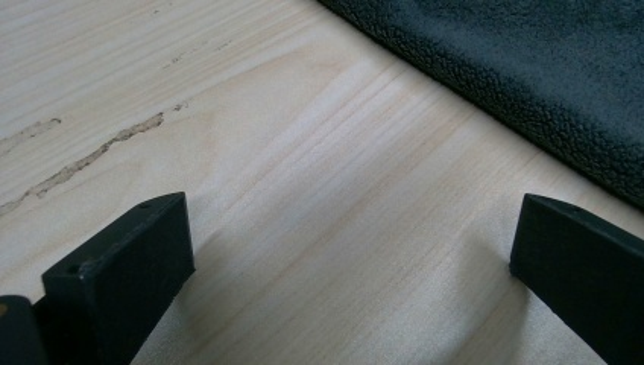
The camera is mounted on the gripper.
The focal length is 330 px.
the depth at the cloth at 530,69? Reply in plain English. Answer: From the viewpoint of this photo, the cloth at 530,69 is 12.1 centimeters away.
What depth would a depth sensor at the camera report for the spot at pixel 76,81? Reply in plain English. Answer: From where the picture was taken, the spot at pixel 76,81 is about 12.9 centimeters away.
Report the depth value at the spot at pixel 231,79. Reply in plain English. Answer: The distance between the lens and the spot at pixel 231,79 is 12.9 centimeters.
I'm checking: the spot at pixel 470,46 further than 5 centimeters from the camera? Answer yes or no. Answer: Yes
Not the pixel distance, the real one: how far is the spot at pixel 509,285 from the cloth at 530,69? Reply in plain English. Answer: Straight-line distance, the spot at pixel 509,285 to the cloth at 530,69: 8.0 centimeters.
What's the spatial distance between the spot at pixel 181,291 and the spot at pixel 76,81? Reply in plain English. Answer: The spot at pixel 181,291 and the spot at pixel 76,81 are 9.7 centimeters apart.
Say the depth of the spot at pixel 427,104. Reply in plain English. Answer: The spot at pixel 427,104 sits 12.4 centimeters from the camera.
